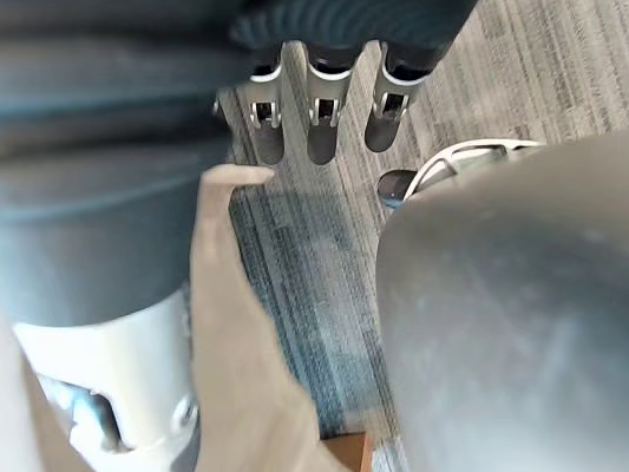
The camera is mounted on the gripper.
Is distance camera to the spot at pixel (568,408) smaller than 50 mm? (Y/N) N
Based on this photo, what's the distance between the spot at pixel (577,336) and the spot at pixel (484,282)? 23 mm
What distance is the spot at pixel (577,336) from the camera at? 68 mm
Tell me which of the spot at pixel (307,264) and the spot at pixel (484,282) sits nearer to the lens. the spot at pixel (484,282)
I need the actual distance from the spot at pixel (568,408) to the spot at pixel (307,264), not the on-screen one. 557 mm
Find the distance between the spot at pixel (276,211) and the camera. 625 mm
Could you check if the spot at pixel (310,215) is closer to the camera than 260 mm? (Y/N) N
